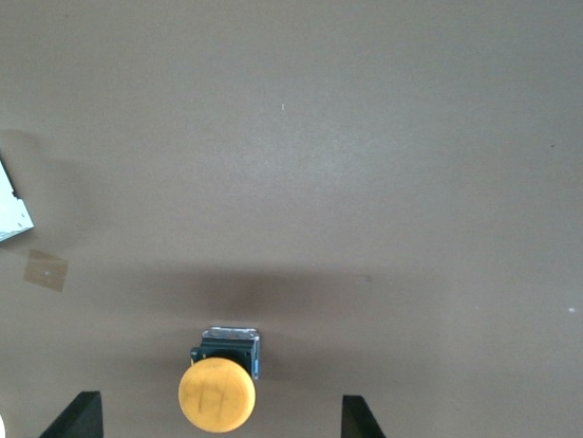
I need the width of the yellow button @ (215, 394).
3.9 cm
